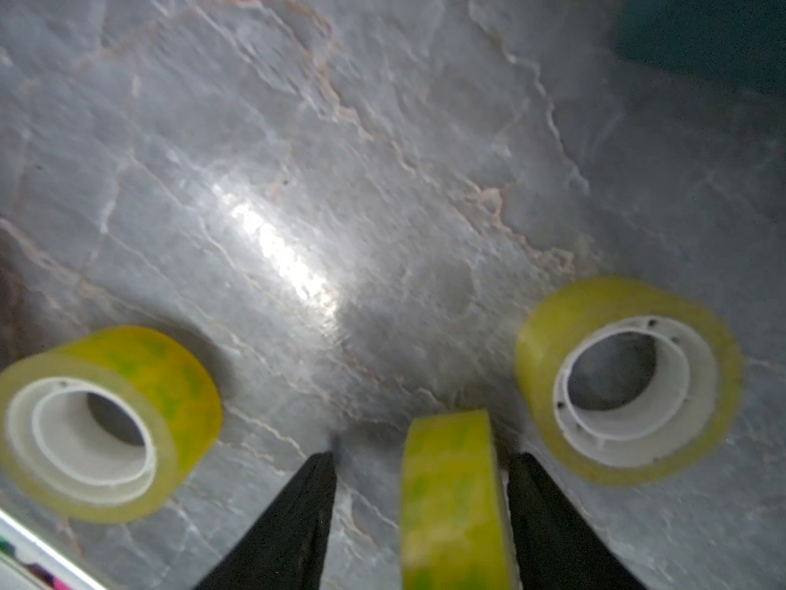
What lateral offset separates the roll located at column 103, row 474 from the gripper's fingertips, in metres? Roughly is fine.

Close to 0.08 metres left.

